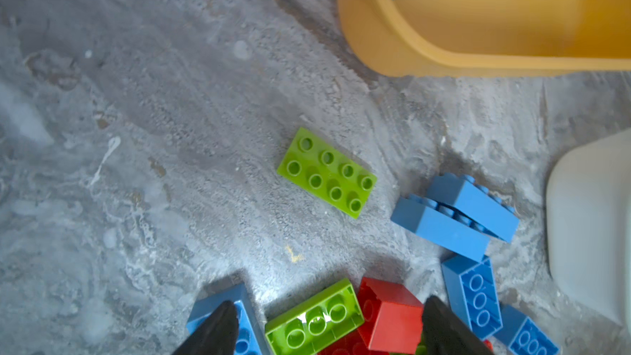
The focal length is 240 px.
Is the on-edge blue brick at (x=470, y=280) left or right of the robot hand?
Right.

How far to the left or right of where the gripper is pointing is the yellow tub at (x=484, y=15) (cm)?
Right: 12.5 cm.

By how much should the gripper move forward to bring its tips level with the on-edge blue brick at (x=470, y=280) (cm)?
Approximately 7.0 cm.

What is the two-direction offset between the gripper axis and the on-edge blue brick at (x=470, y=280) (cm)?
Right: 11.3 cm, then down: 6.5 cm.

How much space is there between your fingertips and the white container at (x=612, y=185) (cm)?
Approximately 23.2 cm.

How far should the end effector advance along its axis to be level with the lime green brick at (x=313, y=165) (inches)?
Approximately 3.2 in.

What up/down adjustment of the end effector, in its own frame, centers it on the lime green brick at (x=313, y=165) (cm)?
Up: 2.4 cm.

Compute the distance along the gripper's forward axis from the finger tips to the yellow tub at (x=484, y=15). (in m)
Approximately 0.157 m.

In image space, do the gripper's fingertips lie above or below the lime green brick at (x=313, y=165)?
Below.

